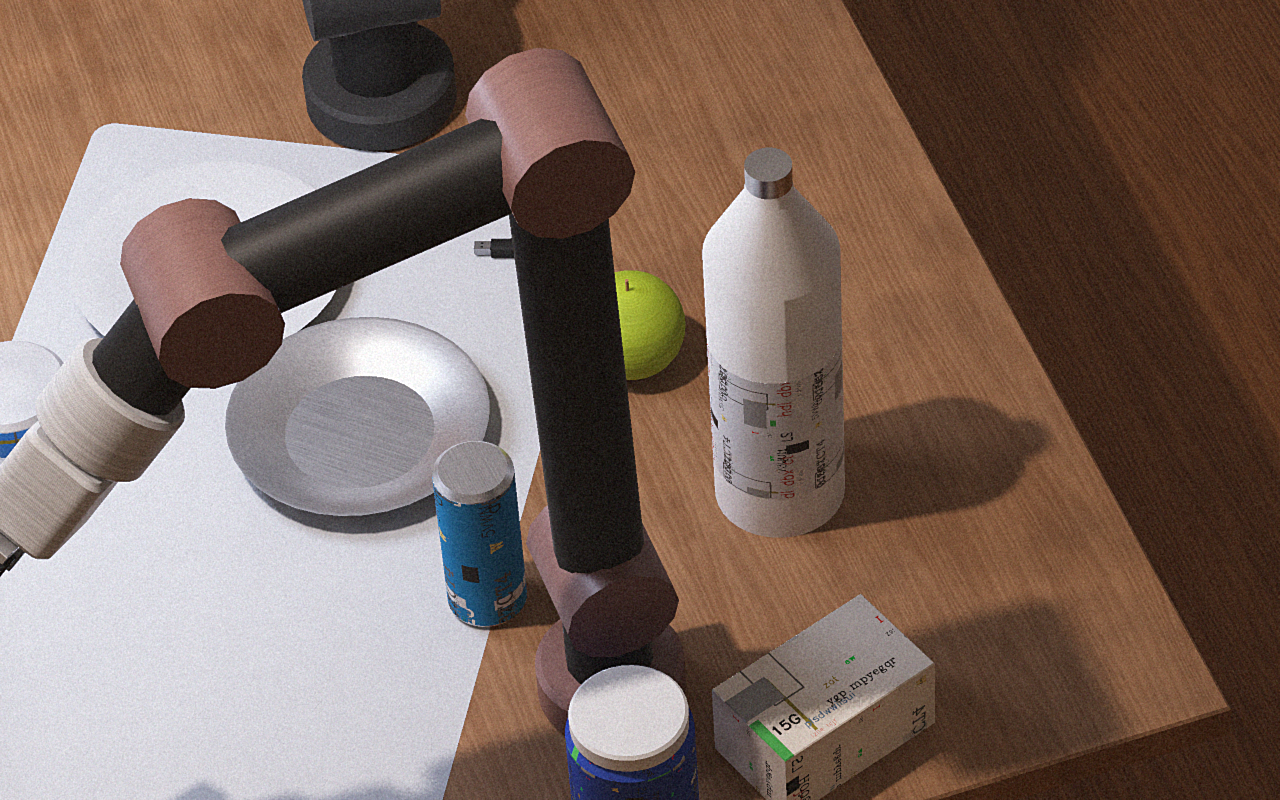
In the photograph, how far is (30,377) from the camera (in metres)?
3.054

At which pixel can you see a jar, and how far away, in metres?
(631, 738), 2.707 metres

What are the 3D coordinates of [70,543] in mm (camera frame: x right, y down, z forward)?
(-385, 97, 2999)

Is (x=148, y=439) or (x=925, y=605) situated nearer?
(x=148, y=439)

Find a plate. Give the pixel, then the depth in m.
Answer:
(355, 415), 3.058 m

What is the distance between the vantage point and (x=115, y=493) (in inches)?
119.16

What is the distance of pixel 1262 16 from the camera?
4.394 meters

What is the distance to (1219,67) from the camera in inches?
171.22

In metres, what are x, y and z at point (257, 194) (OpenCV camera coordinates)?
(-0.275, -0.148, 3.193)

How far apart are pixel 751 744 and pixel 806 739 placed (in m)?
0.041

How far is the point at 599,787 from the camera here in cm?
272.1

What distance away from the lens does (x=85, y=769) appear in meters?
2.871

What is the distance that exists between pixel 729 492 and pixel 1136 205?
135.6 cm

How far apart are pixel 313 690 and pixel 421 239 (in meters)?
0.506

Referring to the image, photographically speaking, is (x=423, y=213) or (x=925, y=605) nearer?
(x=423, y=213)

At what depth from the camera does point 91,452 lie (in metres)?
2.518

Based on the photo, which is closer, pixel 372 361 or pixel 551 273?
pixel 551 273

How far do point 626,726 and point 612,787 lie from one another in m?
0.039

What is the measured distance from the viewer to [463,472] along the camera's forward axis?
284.7 centimetres
